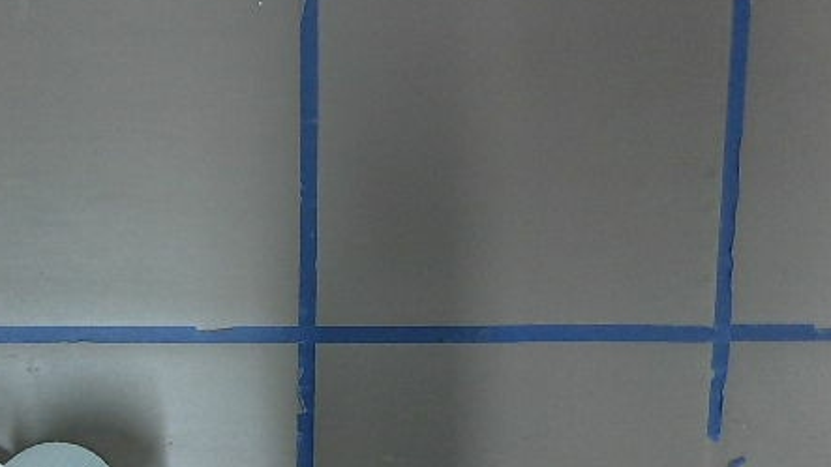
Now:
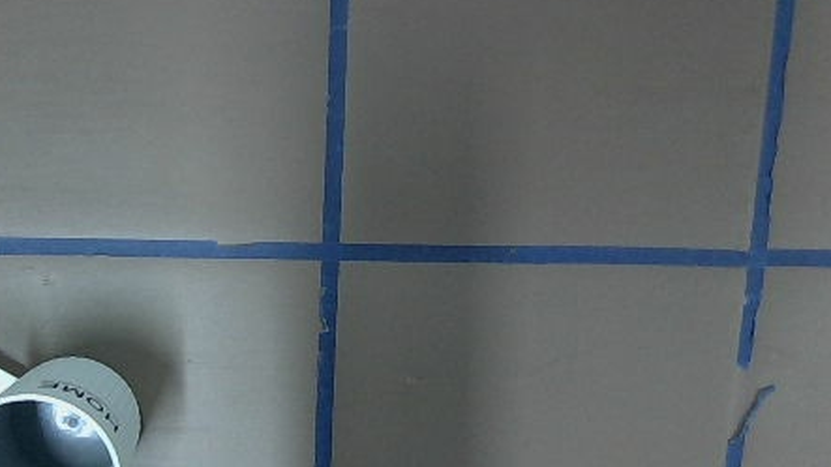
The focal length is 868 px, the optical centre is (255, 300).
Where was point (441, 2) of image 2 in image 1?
[407, 96]
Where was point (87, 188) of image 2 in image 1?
[69, 277]
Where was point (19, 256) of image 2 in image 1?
[3, 344]
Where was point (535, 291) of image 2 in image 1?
[507, 369]
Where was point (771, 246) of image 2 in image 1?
[735, 321]
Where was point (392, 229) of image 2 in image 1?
[367, 312]
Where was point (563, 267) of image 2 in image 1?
[534, 345]
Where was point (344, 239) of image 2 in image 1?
[319, 322]
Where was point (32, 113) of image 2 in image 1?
[16, 207]
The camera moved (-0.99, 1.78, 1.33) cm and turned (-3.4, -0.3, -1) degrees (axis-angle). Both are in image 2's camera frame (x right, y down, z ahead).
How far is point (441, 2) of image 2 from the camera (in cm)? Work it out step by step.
Match in image 1: (407, 96)
Lens distortion: small
Corrected for the turn = (407, 96) rotated by (3.4, 0.3, 1) degrees = (418, 43)
Shift in y = 43 - 2 = 41 px
Pixels from centre = 43 - 300 = -257 px
Depth = (focal length * move down - pixels from centre * move ahead) / shift = (868 * 1.78 - (-257) * 1.33) / 41 = (1545.04 - (-341.81)) / 41 = 1886.85 / 41 = 46.0 cm
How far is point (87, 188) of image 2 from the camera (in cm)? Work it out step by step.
Match in image 1: (69, 277)
Lens distortion: small
Corrected for the turn = (69, 277) rotated by (3.4, 0.3, 1) degrees = (74, 222)
Shift in y = 222 - 188 = 34 px
Pixels from centre = 222 - 300 = -78 px
Depth = (focal length * move down - pixels from centre * move ahead) / shift = (868 * 1.78 - (-78) * 1.33) / 34 = (1545.04 - (-103.74)) / 34 = 1648.78 / 34 = 48.5 cm
